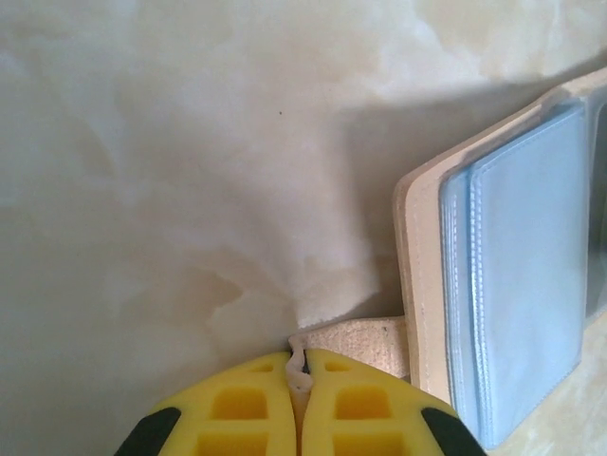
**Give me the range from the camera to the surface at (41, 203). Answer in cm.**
Approx. 5.9 cm.

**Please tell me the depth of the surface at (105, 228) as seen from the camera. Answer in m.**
Approx. 0.065 m.

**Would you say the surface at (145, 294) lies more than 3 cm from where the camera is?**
Yep.

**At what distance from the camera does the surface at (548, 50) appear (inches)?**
Approx. 4.0 in.

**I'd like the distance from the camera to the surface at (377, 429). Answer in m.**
Approx. 0.058 m.

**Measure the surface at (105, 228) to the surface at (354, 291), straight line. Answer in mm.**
Approx. 57 mm.

